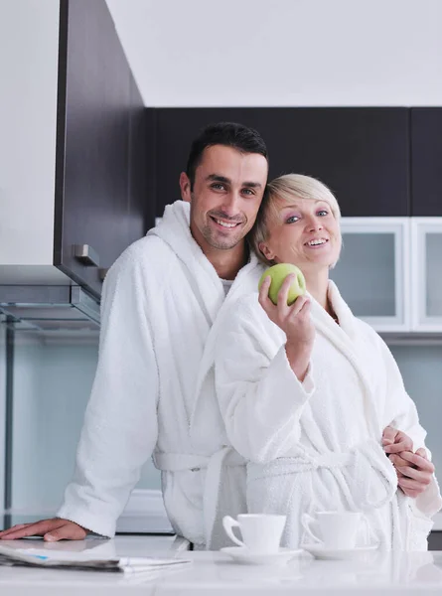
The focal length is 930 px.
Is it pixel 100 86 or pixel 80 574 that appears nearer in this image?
pixel 80 574

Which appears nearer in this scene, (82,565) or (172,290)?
(82,565)

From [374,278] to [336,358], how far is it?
1.13m

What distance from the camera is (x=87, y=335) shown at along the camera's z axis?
3.35 meters

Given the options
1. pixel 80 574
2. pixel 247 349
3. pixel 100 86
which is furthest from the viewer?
pixel 100 86

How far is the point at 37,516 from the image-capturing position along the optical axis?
2.80m

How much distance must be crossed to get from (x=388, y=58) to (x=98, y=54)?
153 centimetres

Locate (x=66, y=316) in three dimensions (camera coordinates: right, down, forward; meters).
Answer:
(-0.44, 0.05, 2.65)

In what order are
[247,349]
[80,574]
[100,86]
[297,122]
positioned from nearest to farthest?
[80,574] → [247,349] → [100,86] → [297,122]

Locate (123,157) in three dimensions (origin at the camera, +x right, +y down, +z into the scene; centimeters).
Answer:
(-28, -41, 268)

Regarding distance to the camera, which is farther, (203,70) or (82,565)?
(203,70)

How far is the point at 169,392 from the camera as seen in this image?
6.47 feet

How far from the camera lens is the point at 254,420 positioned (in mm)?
1669

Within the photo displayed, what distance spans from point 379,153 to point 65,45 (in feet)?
4.36

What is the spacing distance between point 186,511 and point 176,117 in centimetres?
153

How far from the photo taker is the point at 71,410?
11.0ft

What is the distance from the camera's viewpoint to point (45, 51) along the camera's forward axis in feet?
6.57

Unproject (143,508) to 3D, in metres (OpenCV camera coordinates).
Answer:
(-0.27, 0.73, 3.23)

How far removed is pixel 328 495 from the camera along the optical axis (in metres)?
1.75

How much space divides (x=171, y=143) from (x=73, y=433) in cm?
111

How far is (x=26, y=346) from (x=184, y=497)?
4.27 ft

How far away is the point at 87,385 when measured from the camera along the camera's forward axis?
133 inches

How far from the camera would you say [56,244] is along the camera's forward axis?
1964mm
